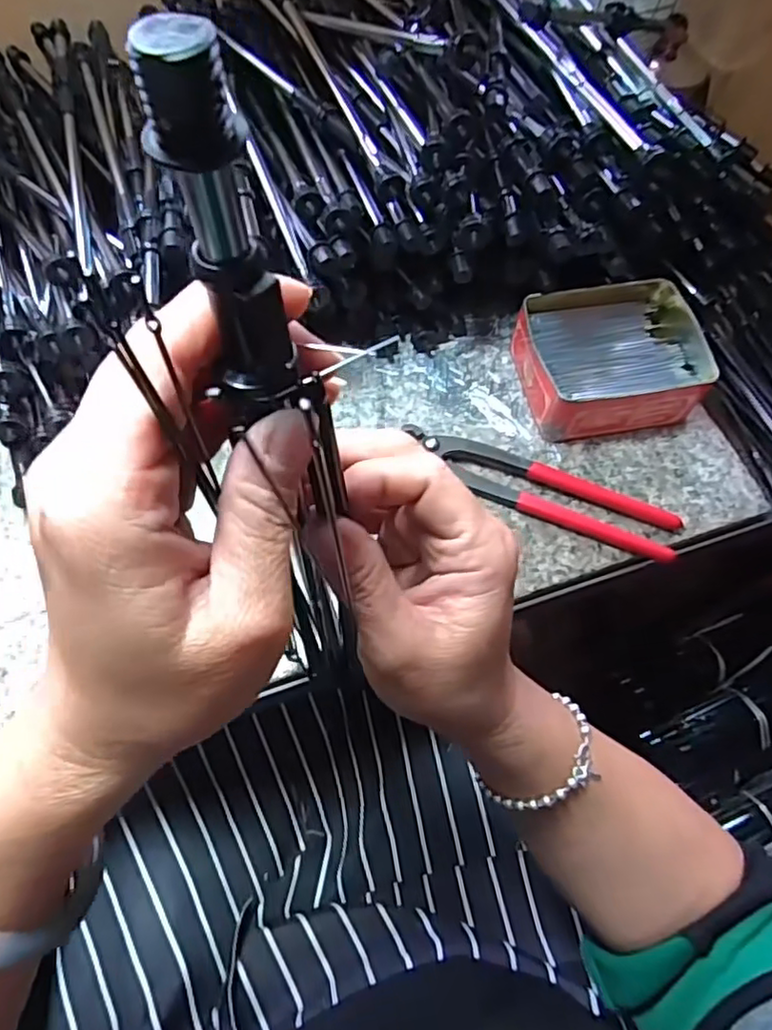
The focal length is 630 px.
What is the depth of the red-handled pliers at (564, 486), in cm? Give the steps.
Opposite edges: (402, 427), (679, 530)
Physical size across the view ~ 20.2 cm
Size in the image = sqrt((679 - 402)**2 + (530 - 427)**2) = 296 px
Depth = focal length * physical size / size in the image = 630 * 20.2 / 296 = 43.0 cm
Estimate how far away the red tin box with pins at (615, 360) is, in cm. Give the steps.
Opposite edges: (517, 374), (710, 347)
Physical size across the view ~ 14.1 cm
Size in the image = sqrt((710 - 517)**2 + (374 - 347)**2) = 195 px
Depth = focal length * physical size / size in the image = 630 * 14.1 / 195 = 45.6 cm
